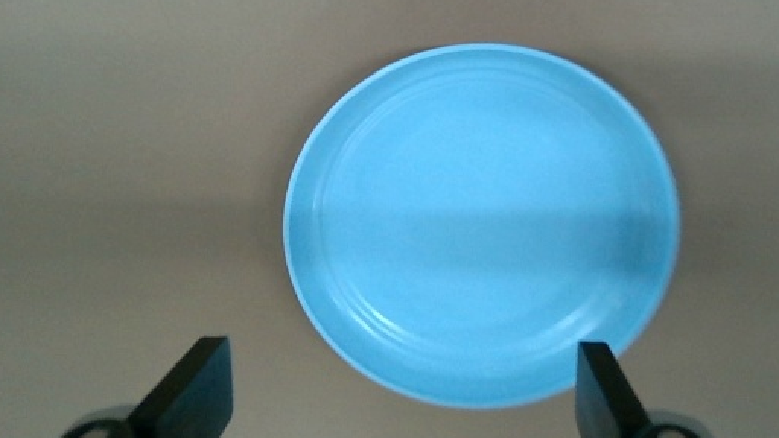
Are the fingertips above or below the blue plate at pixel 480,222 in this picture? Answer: Below
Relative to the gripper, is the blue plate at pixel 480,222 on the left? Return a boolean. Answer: False
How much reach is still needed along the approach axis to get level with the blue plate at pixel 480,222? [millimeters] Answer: 153
